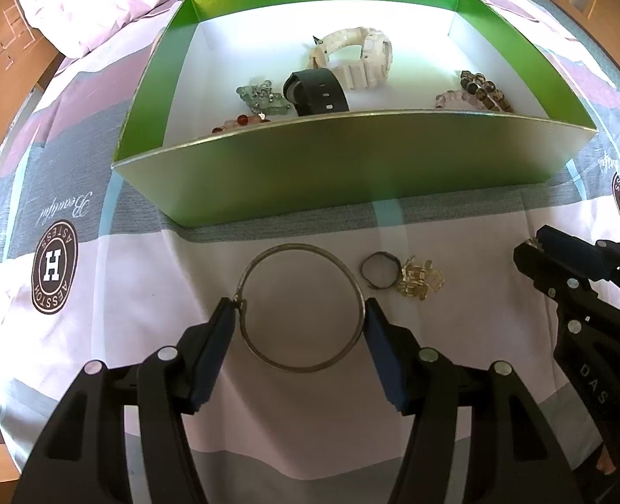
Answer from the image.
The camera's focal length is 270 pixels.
camera range to the bedspread at (297,437)	11.6 cm
point (426,369) camera distance	6.9 cm
measured distance the green box at (341,166) to point (229,427)	14.2 cm
the green box at (341,166) depth estimate	11.0 cm
depth reading for point (340,455)	11.2 cm
line length the bedspread at (297,437) to point (141,333)	10.6 cm
